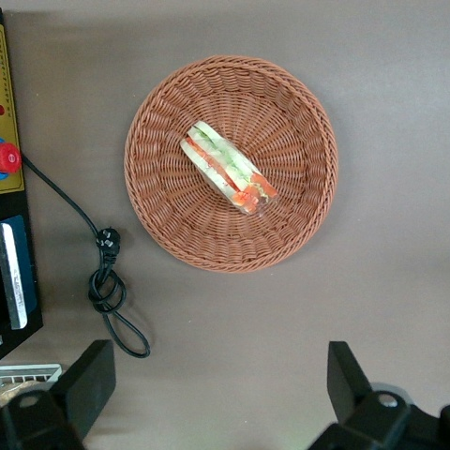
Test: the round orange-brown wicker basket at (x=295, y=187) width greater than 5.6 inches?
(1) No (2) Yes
(2) Yes
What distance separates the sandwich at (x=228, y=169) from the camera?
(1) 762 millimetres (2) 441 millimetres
(2) 441 millimetres
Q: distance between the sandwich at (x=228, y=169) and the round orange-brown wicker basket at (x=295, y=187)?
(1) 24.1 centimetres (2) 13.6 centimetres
(2) 13.6 centimetres
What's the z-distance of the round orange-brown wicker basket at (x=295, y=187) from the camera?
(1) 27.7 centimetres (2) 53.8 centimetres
(2) 53.8 centimetres
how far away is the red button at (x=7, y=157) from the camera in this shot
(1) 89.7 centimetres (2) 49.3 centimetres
(2) 49.3 centimetres
